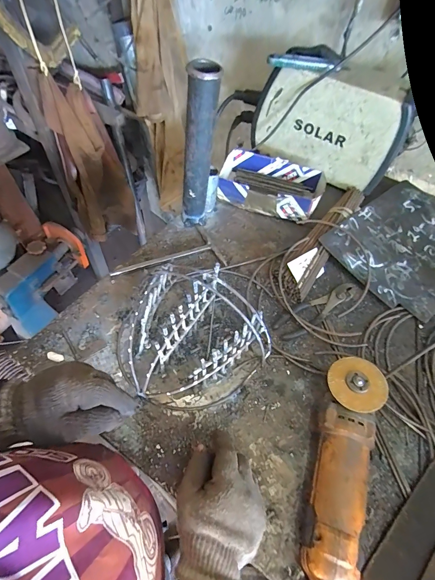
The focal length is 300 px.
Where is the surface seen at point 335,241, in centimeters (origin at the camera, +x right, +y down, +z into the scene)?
(24.6, -10.0, 62.5)

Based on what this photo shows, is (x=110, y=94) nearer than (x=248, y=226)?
No

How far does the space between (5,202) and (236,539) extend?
124.9 cm

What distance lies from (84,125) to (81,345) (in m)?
0.69

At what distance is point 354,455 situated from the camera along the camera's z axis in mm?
373

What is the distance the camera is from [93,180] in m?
0.97

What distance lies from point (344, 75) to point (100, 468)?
802 mm

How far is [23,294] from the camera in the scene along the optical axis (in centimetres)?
112.0

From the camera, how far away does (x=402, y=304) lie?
1.881 feet

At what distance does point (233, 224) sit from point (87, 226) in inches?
25.48

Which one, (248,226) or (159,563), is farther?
(248,226)

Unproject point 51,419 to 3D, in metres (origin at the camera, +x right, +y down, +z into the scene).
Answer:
(-0.177, 0.138, 0.319)

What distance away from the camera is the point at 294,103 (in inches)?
26.55

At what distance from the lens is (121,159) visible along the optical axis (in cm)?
116.8

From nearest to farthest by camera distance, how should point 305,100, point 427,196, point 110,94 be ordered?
point 305,100, point 427,196, point 110,94

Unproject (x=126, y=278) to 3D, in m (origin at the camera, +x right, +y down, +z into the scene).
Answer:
(-0.171, -0.020, 0.562)

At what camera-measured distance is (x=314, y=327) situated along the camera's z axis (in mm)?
539

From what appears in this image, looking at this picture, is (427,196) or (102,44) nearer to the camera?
(427,196)

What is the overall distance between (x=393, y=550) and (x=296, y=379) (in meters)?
0.23

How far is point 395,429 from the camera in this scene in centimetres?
46.1

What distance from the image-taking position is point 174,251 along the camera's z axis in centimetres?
61.3

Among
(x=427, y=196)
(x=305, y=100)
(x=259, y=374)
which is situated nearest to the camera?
(x=259, y=374)

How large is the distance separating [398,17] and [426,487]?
2.918 feet
